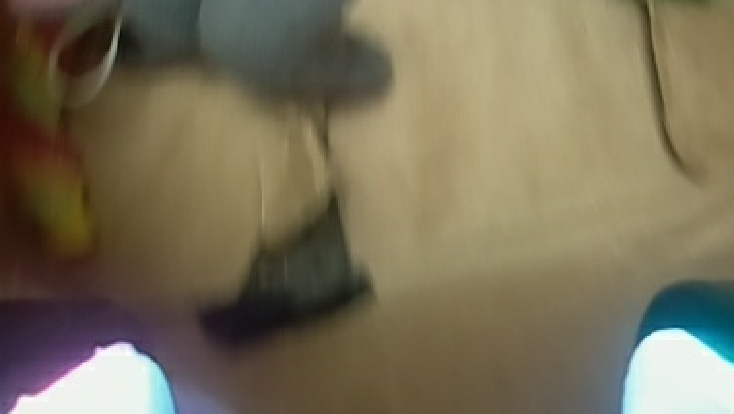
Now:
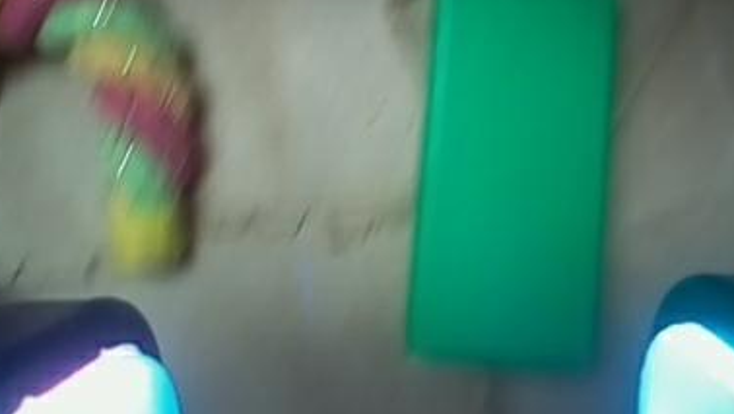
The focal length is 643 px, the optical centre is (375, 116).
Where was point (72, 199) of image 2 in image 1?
out of view
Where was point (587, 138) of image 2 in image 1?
out of view
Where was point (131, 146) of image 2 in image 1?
out of view
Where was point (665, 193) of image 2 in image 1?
out of view
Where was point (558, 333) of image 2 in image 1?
out of view
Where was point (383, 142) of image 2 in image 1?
out of view
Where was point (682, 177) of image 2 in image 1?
out of view
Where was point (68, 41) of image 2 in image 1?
out of view
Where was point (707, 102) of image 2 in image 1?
out of view
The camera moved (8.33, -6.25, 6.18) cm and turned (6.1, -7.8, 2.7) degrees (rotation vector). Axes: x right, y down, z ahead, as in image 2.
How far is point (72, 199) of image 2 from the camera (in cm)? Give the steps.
Same point in image 1: out of view, so can't triangulate
Estimated depth ≈ 13.1 cm
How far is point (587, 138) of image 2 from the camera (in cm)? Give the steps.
Same point in image 1: out of view, so can't triangulate
Estimated depth ≈ 9.9 cm
